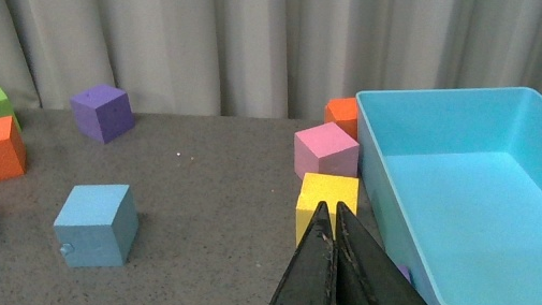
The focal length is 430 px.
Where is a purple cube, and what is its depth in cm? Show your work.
Pixel: (102, 109)
Edge pixels: (76, 122), (129, 105)
Apparent size = √((129 - 76)² + (122 - 105)²) = 56 px
Real size ≈ 8.4 cm
Depth = focal length × real size / apparent size = 430 × 8.4 / 56 = 64.5 cm
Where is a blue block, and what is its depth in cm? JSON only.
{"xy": [97, 221], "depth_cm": 40.8}
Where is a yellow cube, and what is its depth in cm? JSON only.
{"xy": [331, 189], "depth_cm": 45.0}
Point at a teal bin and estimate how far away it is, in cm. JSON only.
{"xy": [500, 202], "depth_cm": 52.1}
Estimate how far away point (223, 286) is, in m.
0.420
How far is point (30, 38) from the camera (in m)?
0.678
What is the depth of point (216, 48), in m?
0.678
